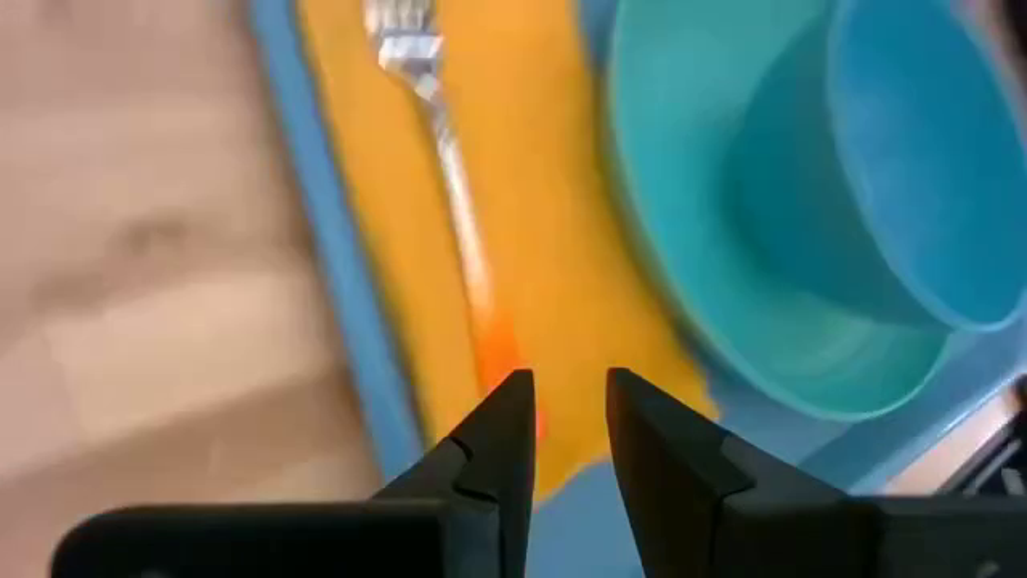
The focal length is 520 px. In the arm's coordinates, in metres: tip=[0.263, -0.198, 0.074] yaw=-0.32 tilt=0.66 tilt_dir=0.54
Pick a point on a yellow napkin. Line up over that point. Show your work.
Yellow napkin: pixel (580, 297)
Where the gripper would land: (458, 378)
Offset right in the picture ≈ 0.052 m
Offset up in the picture ≈ 0.030 m
Picture right, in the arm's axes = (cos(yaw), sin(yaw)) = (cos(-0.32), sin(-0.32)) = (0.949, -0.315)
Picture up, in the arm's axes = (-sin(yaw), cos(yaw)) = (0.315, 0.949)
Move = offset right * picture right + offset up * picture up = 0.052 * (0.949, -0.315) + 0.030 * (0.315, 0.949) = (0.059, 0.012) m
Goal = tip + move = (0.263, -0.198) + (0.059, 0.012) = (0.322, -0.186) m
Distance to move = sqrt(0.059^2 + 0.012^2) = 0.060 m
Already lined up (within 0.02 m)? 0.060 >= 0.02, so no
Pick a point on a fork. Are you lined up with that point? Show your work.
Fork: pixel (405, 34)
Where the gripper would land: (458, 378)
Offset right in the picture ≈ -0.020 m
Offset up in the picture ≈ 0.118 m
Picture right, in the arm's axes = (cos(yaw), sin(yaw)) = (cos(-0.32), sin(-0.32)) = (0.949, -0.315)
Picture up, in the arm's axes = (-sin(yaw), cos(yaw)) = (0.315, 0.949)
Move = offset right * picture right + offset up * picture up = -0.020 * (0.949, -0.315) + 0.118 * (0.315, 0.949) = (0.018, 0.118) m
Goal = tip + move = (0.263, -0.198) + (0.018, 0.118) = (0.281, -0.080) m
Distance to move = sqrt(0.018^2 + 0.118^2) = 0.119 m
Lined up (within 0.02 m)? 0.119 >= 0.02, so no
